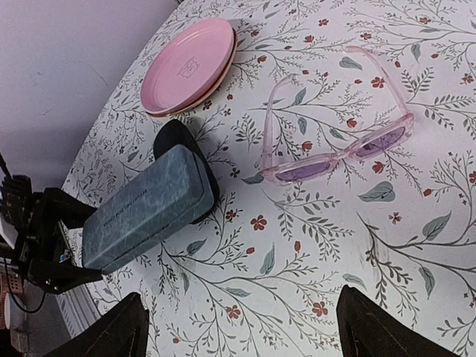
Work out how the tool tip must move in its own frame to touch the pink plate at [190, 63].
8.2 cm left, 9.3 cm up and 38.1 cm forward.

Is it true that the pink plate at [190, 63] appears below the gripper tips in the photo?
No.

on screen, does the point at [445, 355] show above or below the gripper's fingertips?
Below.

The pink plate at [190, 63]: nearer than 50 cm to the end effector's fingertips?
Yes.

